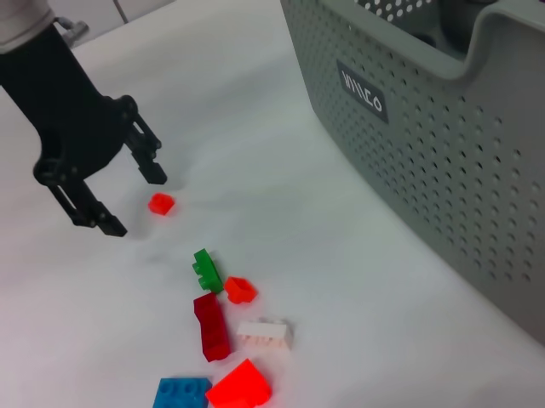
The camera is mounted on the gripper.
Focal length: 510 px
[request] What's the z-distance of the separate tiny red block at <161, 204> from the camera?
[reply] 42.4 cm
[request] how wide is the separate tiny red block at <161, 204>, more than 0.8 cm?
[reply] yes
